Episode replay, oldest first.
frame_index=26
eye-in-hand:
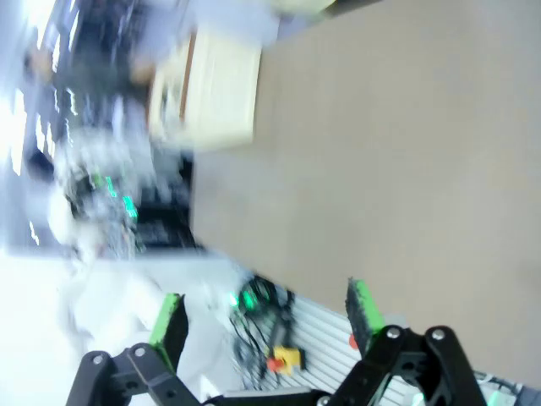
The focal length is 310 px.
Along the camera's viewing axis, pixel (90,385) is 0.078 m out.
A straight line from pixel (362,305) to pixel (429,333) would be 0.035 m long.
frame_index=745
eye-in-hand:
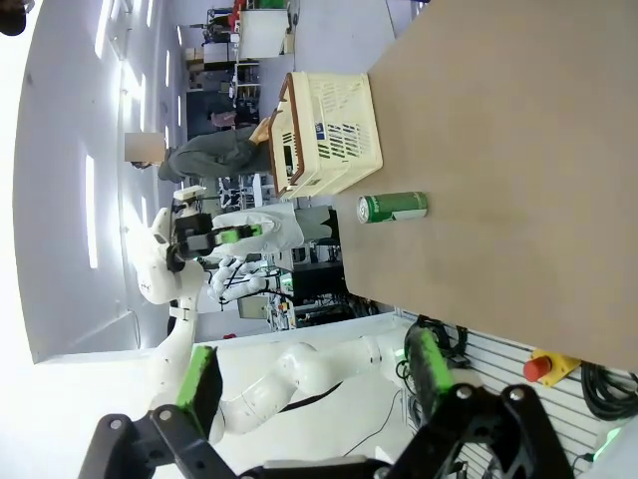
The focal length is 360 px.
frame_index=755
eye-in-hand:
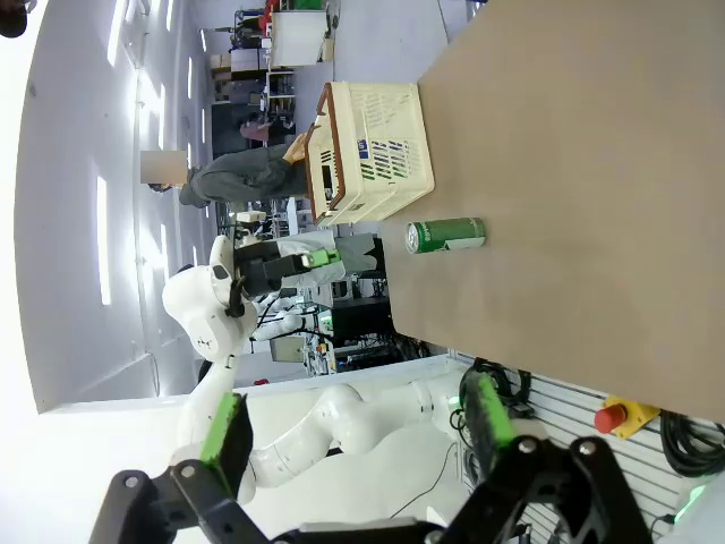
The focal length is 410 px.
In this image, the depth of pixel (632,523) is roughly 0.065 m.
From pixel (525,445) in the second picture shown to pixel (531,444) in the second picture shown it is 0.002 m.
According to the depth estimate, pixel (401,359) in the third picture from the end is 0.092 m from the camera.
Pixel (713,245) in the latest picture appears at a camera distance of 0.246 m.
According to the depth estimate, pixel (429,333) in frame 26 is 0.093 m from the camera.
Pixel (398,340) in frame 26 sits 0.094 m from the camera.
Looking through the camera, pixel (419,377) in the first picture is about 0.093 m away.
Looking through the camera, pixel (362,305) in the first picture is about 0.124 m away.
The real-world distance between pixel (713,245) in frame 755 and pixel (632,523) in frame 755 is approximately 0.306 m.
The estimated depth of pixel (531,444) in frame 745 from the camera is 0.072 m.
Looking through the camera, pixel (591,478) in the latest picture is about 0.081 m away.
